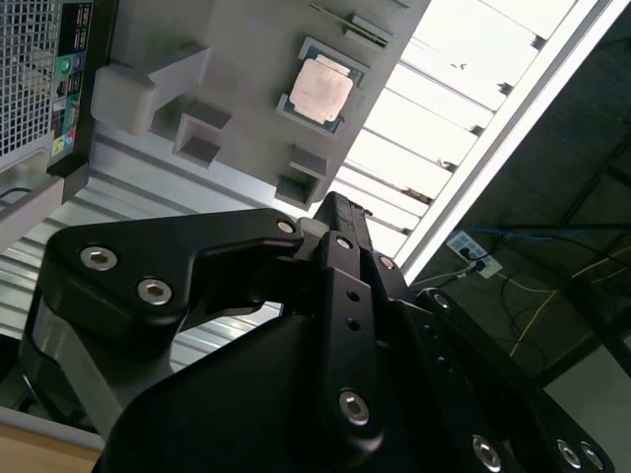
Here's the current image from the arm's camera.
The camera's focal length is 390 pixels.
Q: Need depth of pixel (172, 85) from the camera.
A. 9.9 centimeters
B. 25.9 centimeters
C. 16.0 centimeters
A: B. 25.9 centimeters
Q: Looking at this photo, is pixel (371, 203) farther from the camera than pixel (515, 68)?
A. No
B. Yes
A: B. Yes
Q: Guess how far pixel (309, 339) is from the lens.
A. 2.0 centimeters
B. 8.4 centimeters
C. 17.3 centimeters
D. 4.1 centimeters
A: B. 8.4 centimeters
Q: What depth would a depth sensor at the camera report for pixel (585, 331)?
A. 91.3 centimeters
B. 156.4 centimeters
C. 53.3 centimeters
A: B. 156.4 centimeters
Q: How far is pixel (309, 339) to pixel (585, 331)?
A. 188.1 centimeters
B. 102.7 centimeters
A: A. 188.1 centimeters
Q: I want to know how far pixel (172, 85) is from pixel (371, 203).
A. 21.4 centimeters
B. 37.8 centimeters
C. 12.1 centimeters
A: A. 21.4 centimeters
